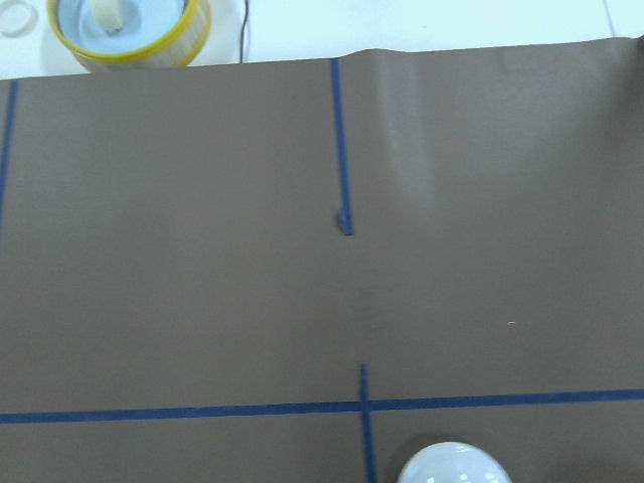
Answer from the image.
For this image, determine the depth of the surface at (137, 354). A rough figure will do. Roughly 19 inches from the viewpoint.
Less than 10 inches between the lens and the surface at (571, 44)? (yes/no) no
Need the closer of the surface at (235, 394) and the surface at (17, 122) to the camera. Should be the surface at (235, 394).
i need the depth for the surface at (529, 356)
A rough figure will do. It's about 18 inches away.
